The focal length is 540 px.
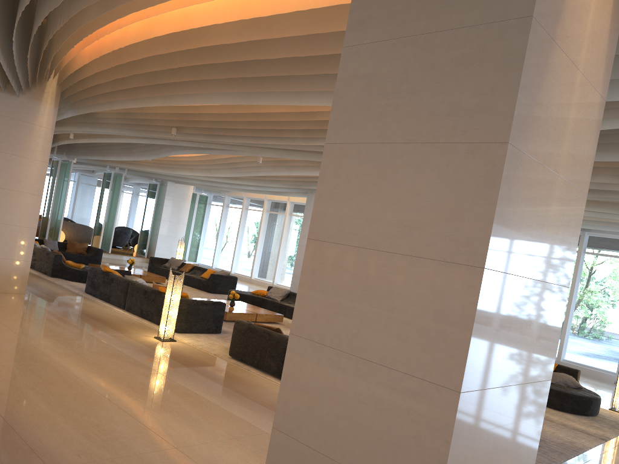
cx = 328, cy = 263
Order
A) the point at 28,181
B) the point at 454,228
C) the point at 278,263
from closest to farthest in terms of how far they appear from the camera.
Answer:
the point at 454,228, the point at 28,181, the point at 278,263

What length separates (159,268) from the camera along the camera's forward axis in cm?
1762

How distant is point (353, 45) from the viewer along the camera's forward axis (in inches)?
133

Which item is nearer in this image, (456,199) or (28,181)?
(456,199)

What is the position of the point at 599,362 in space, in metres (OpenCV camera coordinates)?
(6.63, 2.44, 13.07)

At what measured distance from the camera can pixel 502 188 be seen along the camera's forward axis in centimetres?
264

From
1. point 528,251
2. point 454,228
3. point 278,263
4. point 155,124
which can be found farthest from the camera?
point 278,263

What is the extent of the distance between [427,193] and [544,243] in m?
0.81

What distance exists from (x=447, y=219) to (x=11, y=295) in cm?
945

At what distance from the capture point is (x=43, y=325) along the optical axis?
7.82 meters

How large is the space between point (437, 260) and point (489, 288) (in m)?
0.30

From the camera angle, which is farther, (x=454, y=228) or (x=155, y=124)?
(x=155, y=124)

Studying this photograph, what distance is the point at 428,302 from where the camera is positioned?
2816mm

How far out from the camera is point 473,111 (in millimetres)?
2767

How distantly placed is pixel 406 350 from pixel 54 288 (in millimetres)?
10543

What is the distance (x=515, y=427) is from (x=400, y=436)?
0.84 metres

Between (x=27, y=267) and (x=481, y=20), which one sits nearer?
(x=481, y=20)

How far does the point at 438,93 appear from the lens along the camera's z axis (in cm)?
292

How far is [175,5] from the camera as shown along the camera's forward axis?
18.3ft

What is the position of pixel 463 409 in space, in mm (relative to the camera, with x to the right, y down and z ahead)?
(683, 739, 2695)

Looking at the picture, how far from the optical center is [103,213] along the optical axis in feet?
69.4

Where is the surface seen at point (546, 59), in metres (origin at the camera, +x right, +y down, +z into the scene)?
(1.14, -1.06, 2.79)

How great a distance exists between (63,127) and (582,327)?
13537mm
